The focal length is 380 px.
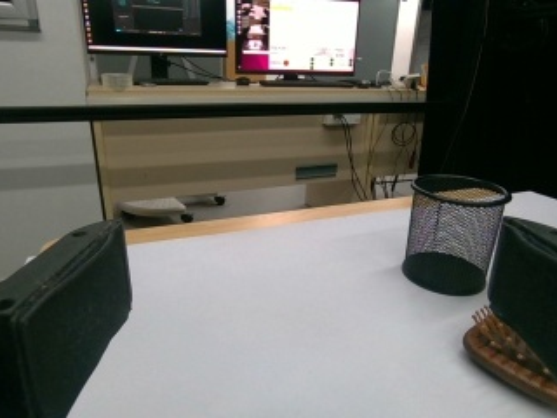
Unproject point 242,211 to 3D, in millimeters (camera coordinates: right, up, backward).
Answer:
(-216, -15, -2272)

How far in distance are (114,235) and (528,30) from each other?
171.0 cm

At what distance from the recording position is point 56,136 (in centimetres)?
125.2

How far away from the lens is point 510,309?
8.3 cm

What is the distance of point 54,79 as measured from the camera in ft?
3.89

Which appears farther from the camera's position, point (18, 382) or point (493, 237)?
point (493, 237)

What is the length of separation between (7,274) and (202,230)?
3.957 ft

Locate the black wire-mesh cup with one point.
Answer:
(453,235)

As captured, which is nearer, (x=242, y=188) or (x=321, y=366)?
(x=321, y=366)

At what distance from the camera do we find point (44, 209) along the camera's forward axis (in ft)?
4.29

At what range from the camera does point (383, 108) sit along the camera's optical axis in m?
1.38

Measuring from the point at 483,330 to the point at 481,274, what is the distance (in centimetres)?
9.7

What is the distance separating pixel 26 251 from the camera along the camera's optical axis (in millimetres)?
1333

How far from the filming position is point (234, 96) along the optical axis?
1.44 m

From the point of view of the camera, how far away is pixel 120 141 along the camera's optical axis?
1.37 m

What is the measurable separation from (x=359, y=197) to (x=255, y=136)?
628 mm

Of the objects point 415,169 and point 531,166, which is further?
point 415,169

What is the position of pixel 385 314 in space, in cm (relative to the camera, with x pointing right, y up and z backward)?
(9.5, -9.3, -33.6)
